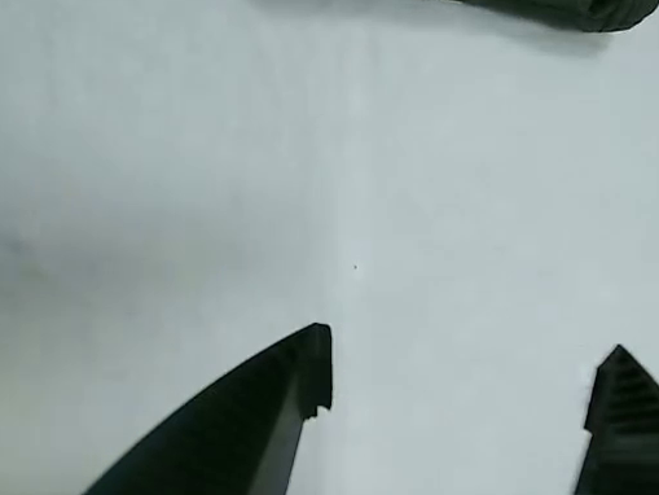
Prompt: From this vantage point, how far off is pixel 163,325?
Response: Pixel 163,325 sits about 0.199 m away.

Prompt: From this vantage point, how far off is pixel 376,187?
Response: Pixel 376,187 sits about 0.217 m away.

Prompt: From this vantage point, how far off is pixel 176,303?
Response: Pixel 176,303 sits about 0.200 m away.

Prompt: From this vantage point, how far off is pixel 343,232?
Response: Pixel 343,232 sits about 0.213 m away.

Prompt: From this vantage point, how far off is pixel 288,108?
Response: Pixel 288,108 sits about 0.213 m away.

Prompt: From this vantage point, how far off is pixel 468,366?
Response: Pixel 468,366 sits about 0.218 m away.

